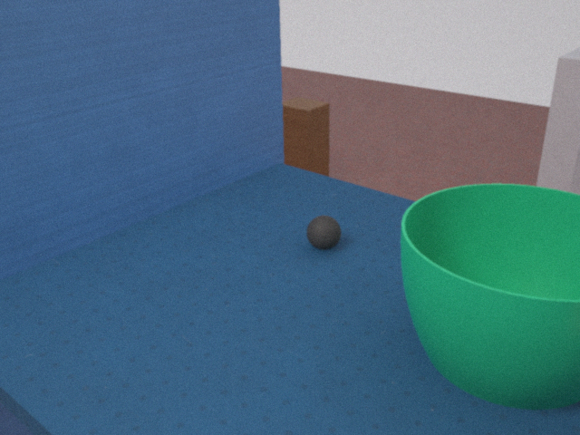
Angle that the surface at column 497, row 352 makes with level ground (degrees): 79
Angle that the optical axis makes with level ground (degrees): 26
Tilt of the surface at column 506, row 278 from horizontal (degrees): 69
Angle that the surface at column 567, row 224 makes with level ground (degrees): 85
